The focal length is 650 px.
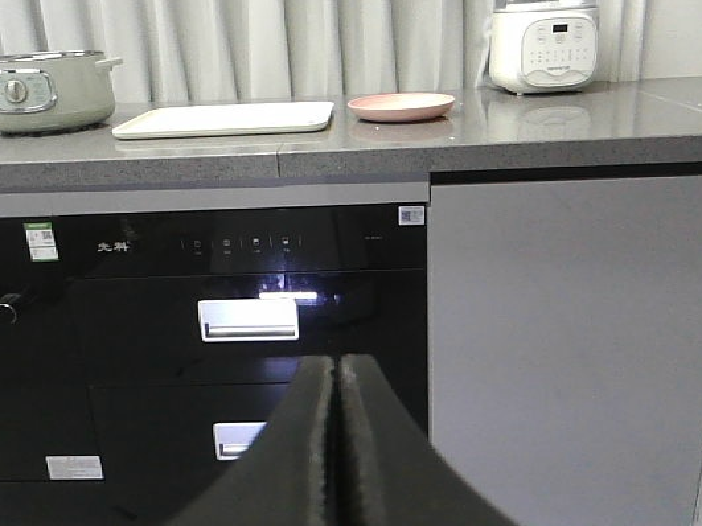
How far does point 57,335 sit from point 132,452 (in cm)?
26.1

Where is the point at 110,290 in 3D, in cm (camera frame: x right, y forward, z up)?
(-39.8, 107.9, -4.5)

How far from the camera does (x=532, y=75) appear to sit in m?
1.329

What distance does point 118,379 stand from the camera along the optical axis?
1144mm

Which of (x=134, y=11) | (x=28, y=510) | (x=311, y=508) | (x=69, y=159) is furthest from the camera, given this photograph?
(x=134, y=11)

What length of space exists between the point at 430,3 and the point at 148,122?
2.320 feet

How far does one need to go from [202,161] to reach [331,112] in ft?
1.056

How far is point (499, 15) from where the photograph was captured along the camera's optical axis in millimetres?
1367

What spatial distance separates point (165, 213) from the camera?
102.4 cm

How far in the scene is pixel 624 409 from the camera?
1.125m

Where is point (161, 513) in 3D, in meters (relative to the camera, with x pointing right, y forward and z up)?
(-0.358, 1.256, -0.475)

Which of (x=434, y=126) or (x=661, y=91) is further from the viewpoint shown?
(x=661, y=91)

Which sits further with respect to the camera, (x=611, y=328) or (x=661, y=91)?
(x=661, y=91)

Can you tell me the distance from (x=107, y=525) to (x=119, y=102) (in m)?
0.961

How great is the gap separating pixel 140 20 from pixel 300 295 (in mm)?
892

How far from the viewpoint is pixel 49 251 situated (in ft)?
3.462

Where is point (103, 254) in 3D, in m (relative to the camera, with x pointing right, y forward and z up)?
(-0.400, 1.055, 0.014)

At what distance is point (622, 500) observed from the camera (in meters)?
1.201

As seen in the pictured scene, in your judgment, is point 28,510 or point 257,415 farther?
point 28,510

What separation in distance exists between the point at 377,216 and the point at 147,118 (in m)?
0.553

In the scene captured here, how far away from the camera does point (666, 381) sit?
3.611 ft

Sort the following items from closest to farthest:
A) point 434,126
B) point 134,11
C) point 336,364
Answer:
point 336,364 < point 434,126 < point 134,11

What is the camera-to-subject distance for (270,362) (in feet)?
3.683
